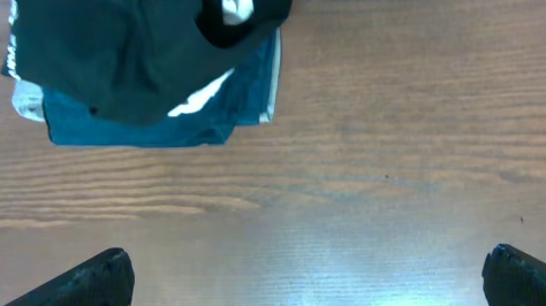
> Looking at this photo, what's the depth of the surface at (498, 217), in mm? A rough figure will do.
The surface at (498, 217) has a depth from the camera of 348mm.
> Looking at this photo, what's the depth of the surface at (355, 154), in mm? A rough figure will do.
The surface at (355, 154) has a depth from the camera of 382mm.
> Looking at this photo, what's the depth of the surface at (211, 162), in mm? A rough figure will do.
The surface at (211, 162) has a depth from the camera of 417mm.
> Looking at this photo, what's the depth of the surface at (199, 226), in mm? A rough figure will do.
The surface at (199, 226) has a depth from the camera of 417mm.
